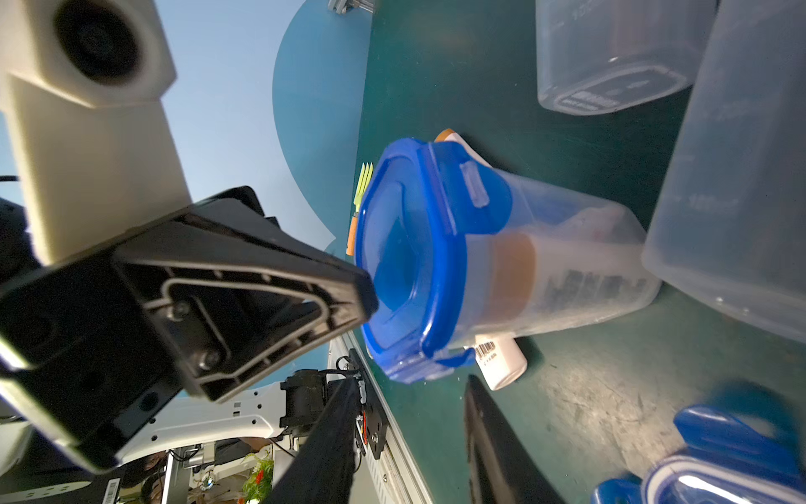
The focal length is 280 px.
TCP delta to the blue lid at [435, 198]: 0.4 in right; 2.2 in up; 1.1 in forward.
